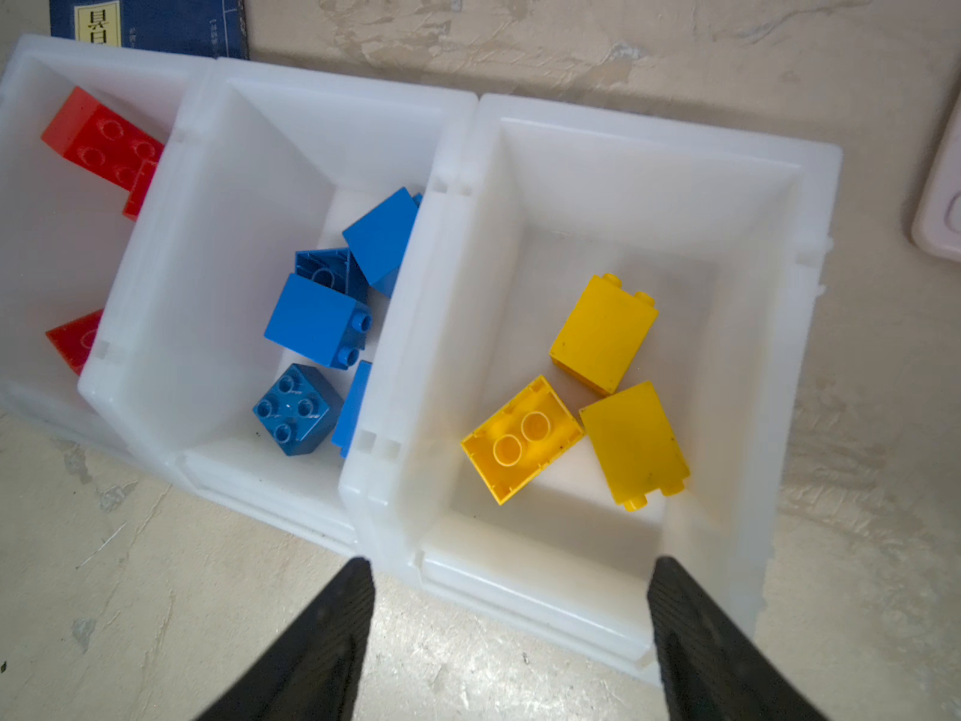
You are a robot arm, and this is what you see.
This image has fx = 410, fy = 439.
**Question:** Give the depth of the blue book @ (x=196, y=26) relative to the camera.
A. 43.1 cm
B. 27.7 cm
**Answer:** B.

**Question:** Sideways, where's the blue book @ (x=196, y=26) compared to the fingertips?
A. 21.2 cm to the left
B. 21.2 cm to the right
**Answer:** A.

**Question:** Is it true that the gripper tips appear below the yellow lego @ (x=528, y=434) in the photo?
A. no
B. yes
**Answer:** B.

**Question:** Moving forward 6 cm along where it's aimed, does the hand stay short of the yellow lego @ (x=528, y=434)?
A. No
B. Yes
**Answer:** B.

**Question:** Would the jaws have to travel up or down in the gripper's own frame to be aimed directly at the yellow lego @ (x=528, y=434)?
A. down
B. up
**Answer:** A.

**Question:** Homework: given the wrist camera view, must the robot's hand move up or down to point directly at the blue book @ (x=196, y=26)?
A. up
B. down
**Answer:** A.

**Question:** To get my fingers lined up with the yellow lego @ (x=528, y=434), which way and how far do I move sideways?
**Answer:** 0.9 cm to the right

